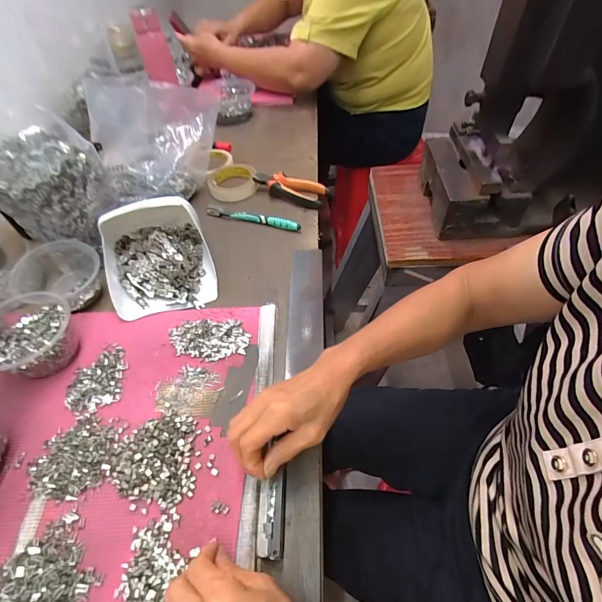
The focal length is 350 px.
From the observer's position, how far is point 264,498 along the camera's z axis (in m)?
0.32

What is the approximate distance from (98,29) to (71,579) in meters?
0.99

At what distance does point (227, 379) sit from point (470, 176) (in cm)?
51.9

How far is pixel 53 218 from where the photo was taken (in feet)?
1.69

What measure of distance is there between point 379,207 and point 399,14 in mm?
600

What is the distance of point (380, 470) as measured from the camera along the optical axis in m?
0.51

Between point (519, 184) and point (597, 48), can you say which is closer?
point (597, 48)

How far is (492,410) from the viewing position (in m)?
0.49

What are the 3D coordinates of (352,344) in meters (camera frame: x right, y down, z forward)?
(0.055, 0.049, 0.364)

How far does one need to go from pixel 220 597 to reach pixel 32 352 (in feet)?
1.18

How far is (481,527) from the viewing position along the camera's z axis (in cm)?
36.5

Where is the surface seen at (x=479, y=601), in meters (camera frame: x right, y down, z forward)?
(0.204, 0.344, 0.362)

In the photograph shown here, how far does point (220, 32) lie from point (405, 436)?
119.8 cm

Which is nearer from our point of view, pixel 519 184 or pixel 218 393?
pixel 218 393

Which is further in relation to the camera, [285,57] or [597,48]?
[285,57]

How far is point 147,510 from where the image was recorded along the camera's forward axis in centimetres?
32.9

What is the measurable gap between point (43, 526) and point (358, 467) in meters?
0.41

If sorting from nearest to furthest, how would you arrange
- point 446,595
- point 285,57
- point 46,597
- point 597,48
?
point 46,597 < point 446,595 < point 597,48 < point 285,57

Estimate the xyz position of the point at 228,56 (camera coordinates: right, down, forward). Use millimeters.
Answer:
(-190, -630, 981)

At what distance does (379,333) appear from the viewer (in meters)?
0.37

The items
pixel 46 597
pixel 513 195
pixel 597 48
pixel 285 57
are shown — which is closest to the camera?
pixel 46 597

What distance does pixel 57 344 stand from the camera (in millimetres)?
425

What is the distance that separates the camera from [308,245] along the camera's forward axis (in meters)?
0.59
